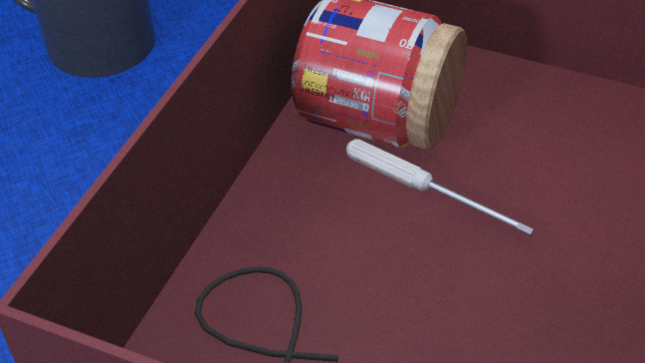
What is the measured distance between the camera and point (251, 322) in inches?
23.52

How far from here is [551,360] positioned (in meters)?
0.572

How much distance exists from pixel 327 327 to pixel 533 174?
0.179 metres

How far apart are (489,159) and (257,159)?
155 millimetres

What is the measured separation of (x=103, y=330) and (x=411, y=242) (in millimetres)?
194

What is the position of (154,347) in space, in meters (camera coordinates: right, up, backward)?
(-0.096, -0.094, -0.588)

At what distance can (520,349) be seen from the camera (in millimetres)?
578

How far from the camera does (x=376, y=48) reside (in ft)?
2.083

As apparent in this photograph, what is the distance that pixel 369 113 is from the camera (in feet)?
2.114

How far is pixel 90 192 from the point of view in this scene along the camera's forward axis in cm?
51.2

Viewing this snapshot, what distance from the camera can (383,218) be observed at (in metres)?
0.649

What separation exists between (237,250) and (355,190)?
0.088 meters

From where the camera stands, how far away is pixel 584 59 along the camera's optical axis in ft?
2.390

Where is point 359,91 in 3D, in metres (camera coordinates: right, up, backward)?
(0.023, 0.056, -0.640)

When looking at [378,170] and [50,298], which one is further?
[378,170]
